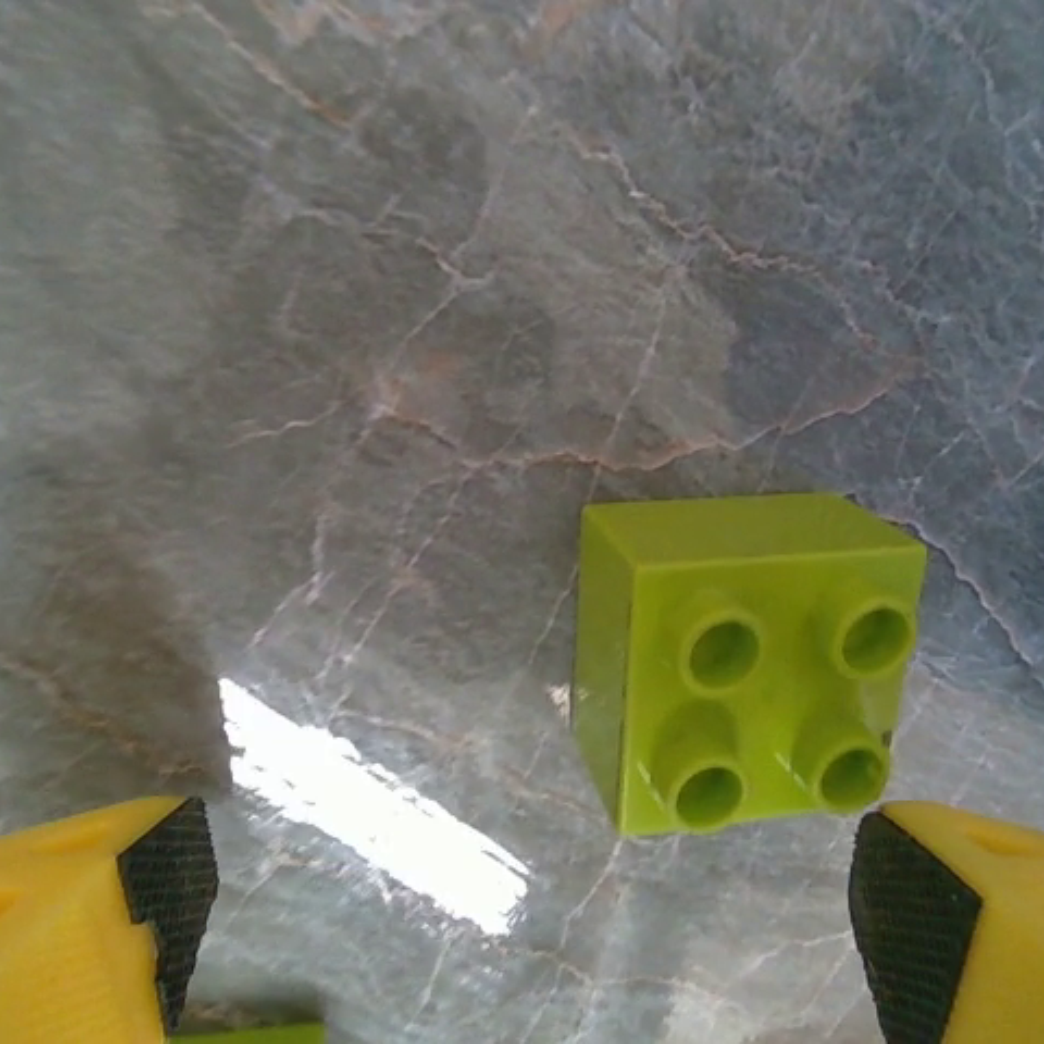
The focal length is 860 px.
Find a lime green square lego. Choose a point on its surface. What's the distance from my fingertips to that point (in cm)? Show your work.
Where the fingertips would meet: pixel (533, 840), depth ≈ 9.4 cm
Lime green square lego: pixel (747, 625), depth ≈ 8.3 cm
Ahead = object depth − fingertip depth = 8.3 − 9.4 = -1.1 cm
Right of the fingertips ≈ 2.1 cm
Down from the fingertips ≈ -2.5 cm
Straight-line distance = √(ahead² + right² + down²) = √((-1.1)² + 2.1² + (-2.5)²) = 3.4 cm
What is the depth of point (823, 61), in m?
0.087
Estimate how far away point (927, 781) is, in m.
0.123
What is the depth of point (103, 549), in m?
0.088
